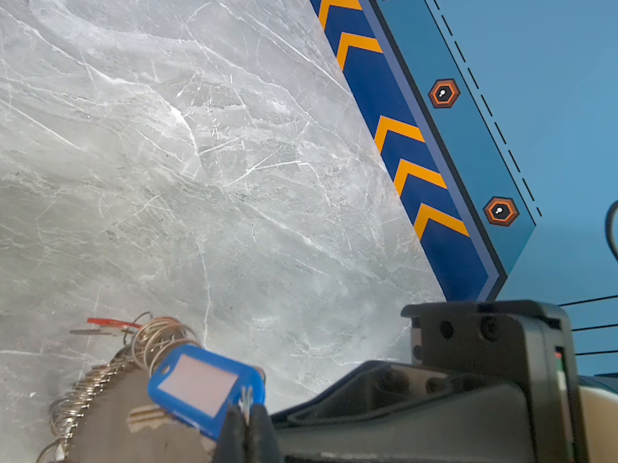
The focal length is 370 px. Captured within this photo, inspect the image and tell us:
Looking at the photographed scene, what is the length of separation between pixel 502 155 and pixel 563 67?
4.98 inches

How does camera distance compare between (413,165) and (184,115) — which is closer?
(184,115)

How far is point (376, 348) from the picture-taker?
477 millimetres

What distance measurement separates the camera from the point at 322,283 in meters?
0.44

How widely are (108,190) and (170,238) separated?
0.06 meters

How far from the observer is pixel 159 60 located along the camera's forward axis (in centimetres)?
35.7

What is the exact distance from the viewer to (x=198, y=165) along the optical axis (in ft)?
1.16

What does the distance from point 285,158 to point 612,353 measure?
1.752 ft

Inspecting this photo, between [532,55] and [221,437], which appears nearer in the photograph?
[221,437]

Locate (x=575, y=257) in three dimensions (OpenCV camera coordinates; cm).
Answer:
(37.2, 3.2, 60.8)

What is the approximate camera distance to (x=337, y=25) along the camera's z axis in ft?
2.31

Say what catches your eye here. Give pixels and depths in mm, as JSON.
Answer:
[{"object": "bench", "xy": [16, 117], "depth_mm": 240}, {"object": "blue tag", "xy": [203, 386], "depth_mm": 117}]

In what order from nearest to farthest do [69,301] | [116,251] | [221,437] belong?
[221,437] < [69,301] < [116,251]

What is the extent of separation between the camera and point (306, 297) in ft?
1.36

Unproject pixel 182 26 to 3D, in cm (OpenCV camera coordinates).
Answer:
(-14.5, -21.9, 39.6)

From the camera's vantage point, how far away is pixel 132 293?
0.27m

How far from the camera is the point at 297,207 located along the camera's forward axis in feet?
1.47

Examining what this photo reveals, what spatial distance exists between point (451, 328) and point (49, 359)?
9.15 inches
